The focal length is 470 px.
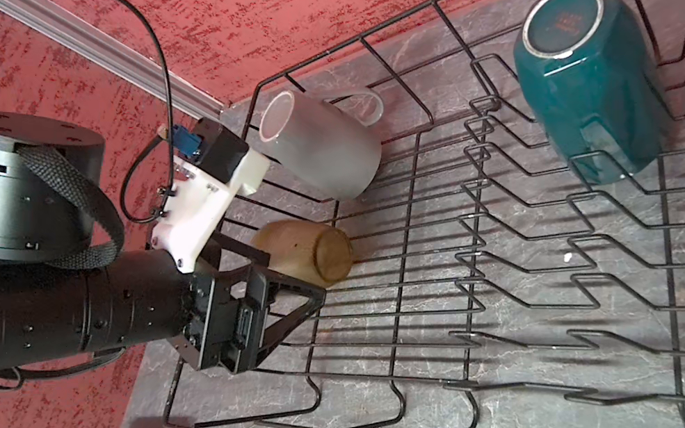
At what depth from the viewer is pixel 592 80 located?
0.234 meters

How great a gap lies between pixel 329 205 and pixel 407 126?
0.130 m

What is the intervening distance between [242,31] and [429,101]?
339mm

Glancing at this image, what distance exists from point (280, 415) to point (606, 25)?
435 mm

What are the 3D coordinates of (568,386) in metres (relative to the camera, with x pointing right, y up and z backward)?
(0.156, -0.113, -0.300)

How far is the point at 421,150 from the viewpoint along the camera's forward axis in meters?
0.493

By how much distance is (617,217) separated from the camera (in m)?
0.317

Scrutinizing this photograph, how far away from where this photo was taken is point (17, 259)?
0.908 feet

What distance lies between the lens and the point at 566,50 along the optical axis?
23.4 cm

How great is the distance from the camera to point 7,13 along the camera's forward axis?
2.555 feet

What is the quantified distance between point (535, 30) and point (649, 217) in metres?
0.155

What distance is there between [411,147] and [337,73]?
21.9cm

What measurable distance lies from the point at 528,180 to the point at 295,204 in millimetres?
331

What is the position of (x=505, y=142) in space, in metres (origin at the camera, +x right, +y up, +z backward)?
(0.153, 0.063, -0.418)

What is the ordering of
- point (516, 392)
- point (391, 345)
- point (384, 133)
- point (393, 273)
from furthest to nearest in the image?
point (384, 133)
point (393, 273)
point (391, 345)
point (516, 392)

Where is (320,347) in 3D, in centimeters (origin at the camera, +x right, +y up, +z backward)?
(-1.8, -13.1, -50.8)

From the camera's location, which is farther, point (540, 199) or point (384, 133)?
point (384, 133)

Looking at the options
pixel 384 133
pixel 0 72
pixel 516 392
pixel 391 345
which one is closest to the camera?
pixel 516 392

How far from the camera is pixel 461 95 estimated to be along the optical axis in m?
0.483

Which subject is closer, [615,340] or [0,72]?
[615,340]

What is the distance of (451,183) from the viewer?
0.451 metres

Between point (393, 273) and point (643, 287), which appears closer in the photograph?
point (643, 287)

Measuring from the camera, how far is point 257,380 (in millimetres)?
568
